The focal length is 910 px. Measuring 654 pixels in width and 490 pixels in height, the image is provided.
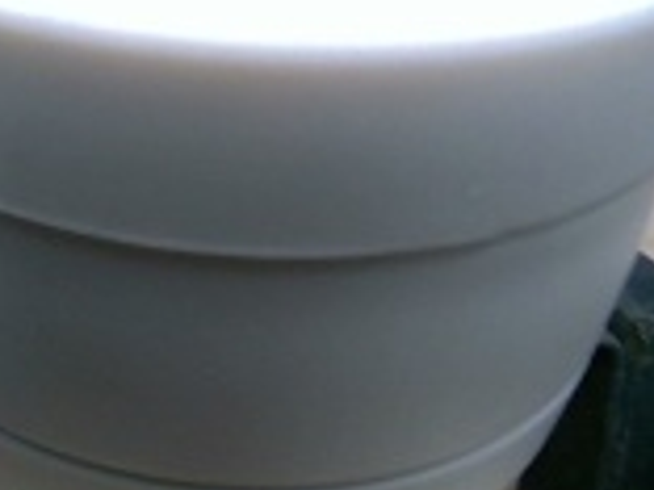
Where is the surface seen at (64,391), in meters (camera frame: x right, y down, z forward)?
(-0.017, 0.009, 0.057)

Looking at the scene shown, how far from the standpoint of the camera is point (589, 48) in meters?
0.052

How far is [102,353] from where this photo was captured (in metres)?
0.054

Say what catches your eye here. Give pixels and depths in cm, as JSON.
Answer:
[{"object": "jar", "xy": [257, 203], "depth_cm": 4.9}]

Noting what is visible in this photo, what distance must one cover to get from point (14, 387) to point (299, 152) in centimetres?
2.6

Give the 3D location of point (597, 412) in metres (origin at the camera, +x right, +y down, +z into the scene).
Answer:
(0.022, 0.014, 0.085)

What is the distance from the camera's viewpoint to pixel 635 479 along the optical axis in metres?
0.086

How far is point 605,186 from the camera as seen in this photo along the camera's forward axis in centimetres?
5.9

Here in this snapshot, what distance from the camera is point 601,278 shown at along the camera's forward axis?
6.8cm

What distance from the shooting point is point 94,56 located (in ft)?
0.147

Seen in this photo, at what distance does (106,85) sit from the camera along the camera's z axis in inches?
1.79

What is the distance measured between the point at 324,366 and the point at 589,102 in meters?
0.021

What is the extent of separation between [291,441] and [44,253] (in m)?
0.020

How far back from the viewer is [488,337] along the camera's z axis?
0.061 meters
